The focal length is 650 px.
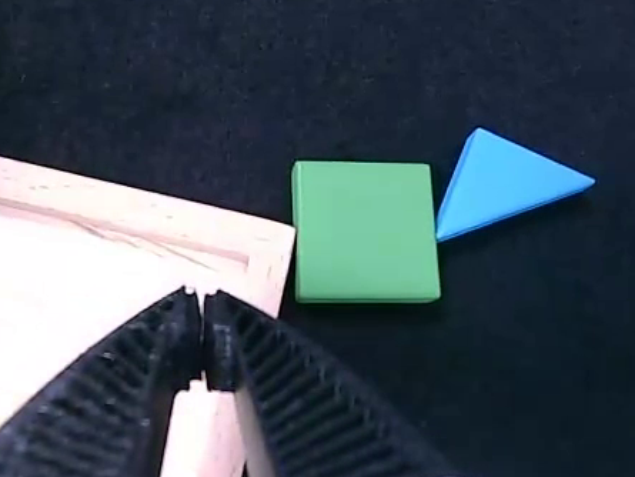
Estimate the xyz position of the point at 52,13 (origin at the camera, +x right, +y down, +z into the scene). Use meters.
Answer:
(-0.074, -0.063, 0.174)

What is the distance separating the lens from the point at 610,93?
0.649 feet

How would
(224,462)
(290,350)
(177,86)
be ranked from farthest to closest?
(177,86) > (224,462) > (290,350)

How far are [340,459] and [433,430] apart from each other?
0.265 feet

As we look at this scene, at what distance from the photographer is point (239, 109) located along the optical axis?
17.6 centimetres

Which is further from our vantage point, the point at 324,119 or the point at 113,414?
the point at 324,119

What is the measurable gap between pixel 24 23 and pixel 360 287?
11.6 cm

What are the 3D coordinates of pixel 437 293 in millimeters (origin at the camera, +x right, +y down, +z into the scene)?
(29, 14, 164)

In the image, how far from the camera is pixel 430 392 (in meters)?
0.167

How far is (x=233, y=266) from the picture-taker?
0.535 feet

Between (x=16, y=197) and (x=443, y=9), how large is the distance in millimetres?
132

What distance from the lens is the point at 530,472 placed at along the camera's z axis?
0.166m

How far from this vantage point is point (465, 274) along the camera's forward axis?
0.176m

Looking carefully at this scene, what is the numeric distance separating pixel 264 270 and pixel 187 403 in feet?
0.120

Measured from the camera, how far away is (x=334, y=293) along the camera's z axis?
0.523ft

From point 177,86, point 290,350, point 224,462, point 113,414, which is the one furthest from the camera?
point 177,86

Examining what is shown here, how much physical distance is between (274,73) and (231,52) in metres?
0.014

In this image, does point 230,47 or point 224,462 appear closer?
point 224,462

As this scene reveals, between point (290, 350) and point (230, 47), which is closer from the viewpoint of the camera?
point (290, 350)

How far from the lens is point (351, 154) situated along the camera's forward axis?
179 mm

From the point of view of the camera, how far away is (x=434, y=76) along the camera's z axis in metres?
0.189

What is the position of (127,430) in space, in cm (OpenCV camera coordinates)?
(-2.7, 2.7, 9.0)

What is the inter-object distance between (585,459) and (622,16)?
5.10 inches
